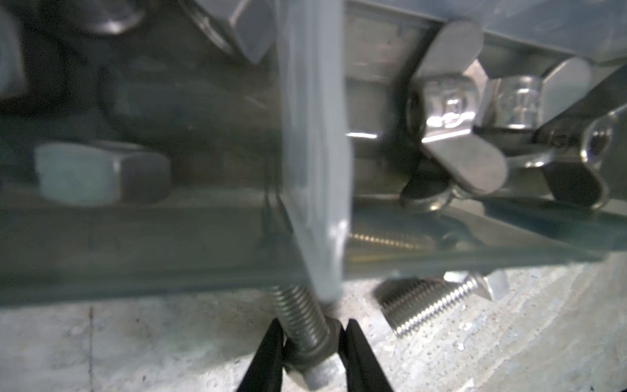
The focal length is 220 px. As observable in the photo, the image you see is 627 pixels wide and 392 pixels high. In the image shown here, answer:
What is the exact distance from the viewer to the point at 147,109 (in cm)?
6.7

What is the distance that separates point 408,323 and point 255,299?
0.07 m

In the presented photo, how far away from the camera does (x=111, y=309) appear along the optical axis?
78 mm

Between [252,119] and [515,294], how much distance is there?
167 millimetres

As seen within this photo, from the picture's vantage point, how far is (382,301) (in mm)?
106

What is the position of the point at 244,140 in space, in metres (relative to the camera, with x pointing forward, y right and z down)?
(0.074, -0.023, -0.017)

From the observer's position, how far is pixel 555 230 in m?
0.06

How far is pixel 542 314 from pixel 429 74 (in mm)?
163

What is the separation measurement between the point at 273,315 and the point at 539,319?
0.17 metres

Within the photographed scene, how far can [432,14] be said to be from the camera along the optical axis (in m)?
0.08

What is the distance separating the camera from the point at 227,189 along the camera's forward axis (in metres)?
0.08

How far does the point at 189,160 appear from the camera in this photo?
2.84 inches

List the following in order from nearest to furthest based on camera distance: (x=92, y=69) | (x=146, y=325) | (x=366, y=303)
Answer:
(x=92, y=69), (x=146, y=325), (x=366, y=303)

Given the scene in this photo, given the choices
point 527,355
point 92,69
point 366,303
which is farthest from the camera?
point 527,355

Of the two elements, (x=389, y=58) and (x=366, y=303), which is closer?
(x=389, y=58)

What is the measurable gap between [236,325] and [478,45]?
0.427 feet

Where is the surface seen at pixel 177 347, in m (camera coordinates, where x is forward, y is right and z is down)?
(0.087, -0.054, 0.056)

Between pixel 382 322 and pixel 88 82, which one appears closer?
pixel 88 82

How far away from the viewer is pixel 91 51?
0.200ft

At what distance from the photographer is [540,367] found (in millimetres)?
152

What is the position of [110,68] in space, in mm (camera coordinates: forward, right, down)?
(63, -57, -34)

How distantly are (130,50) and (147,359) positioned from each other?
0.10 m

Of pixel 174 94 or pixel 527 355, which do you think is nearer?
pixel 174 94
